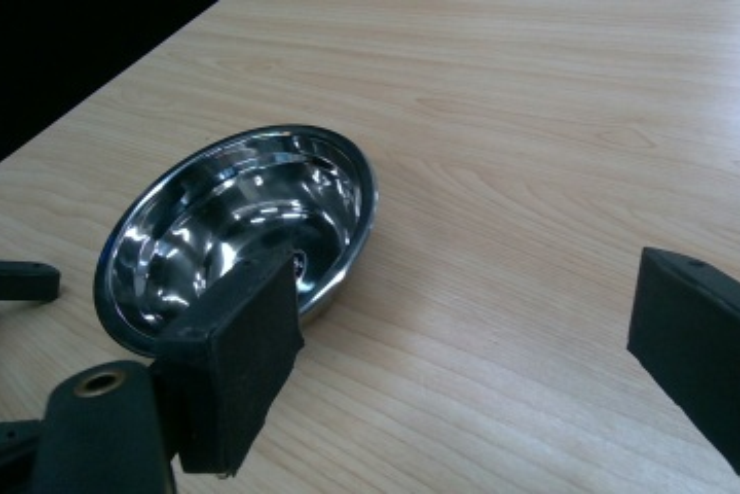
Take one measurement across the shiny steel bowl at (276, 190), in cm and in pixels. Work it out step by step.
Actual span ~ 13.4 cm
Opposite edges: (97, 267), (375, 201)
Apparent span = sqrt((375 - 97)**2 + (267 - 201)**2) = 286 px
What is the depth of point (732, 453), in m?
0.071
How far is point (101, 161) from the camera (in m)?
0.345
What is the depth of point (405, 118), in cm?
30.3
